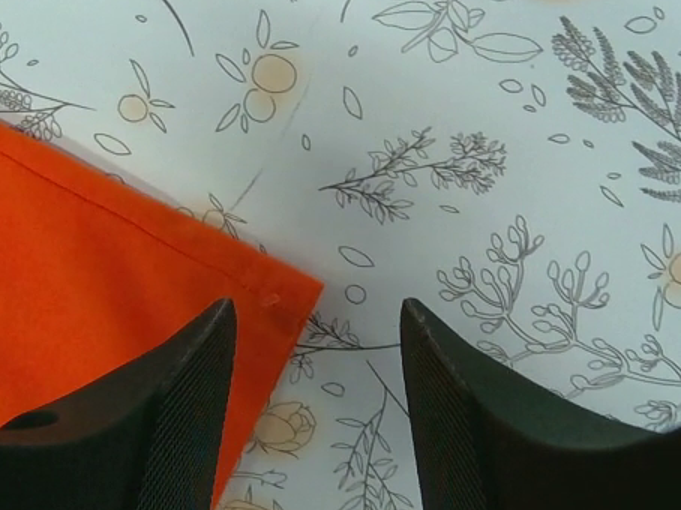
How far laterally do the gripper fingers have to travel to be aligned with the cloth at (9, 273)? Around 9 cm to the left.
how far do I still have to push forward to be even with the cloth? I'd say 2 cm.
